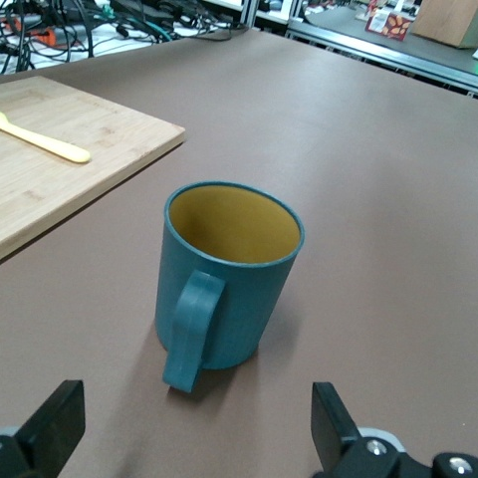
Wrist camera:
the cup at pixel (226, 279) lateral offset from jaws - Right by 1.1 cm.
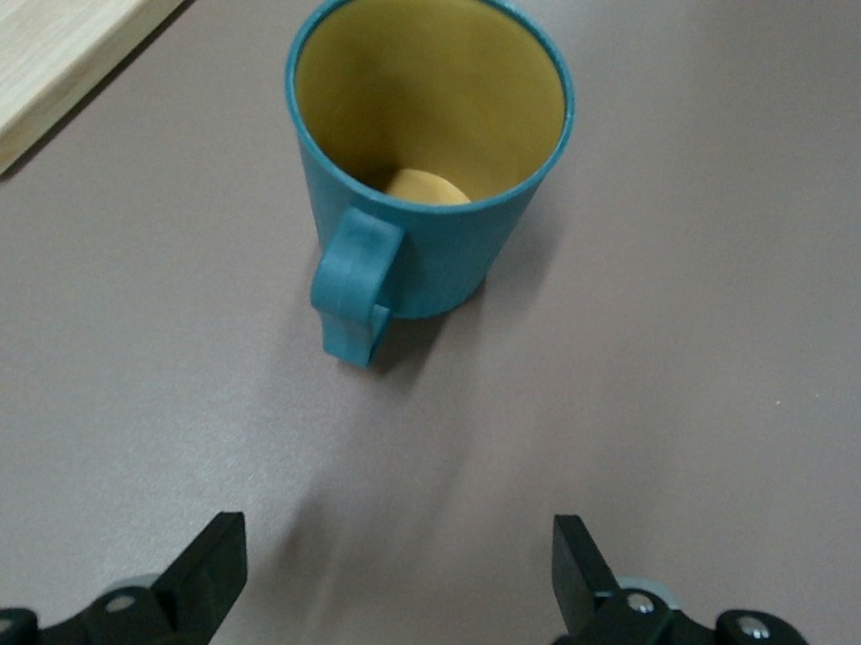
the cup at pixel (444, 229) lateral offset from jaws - Right by 1.3 cm.
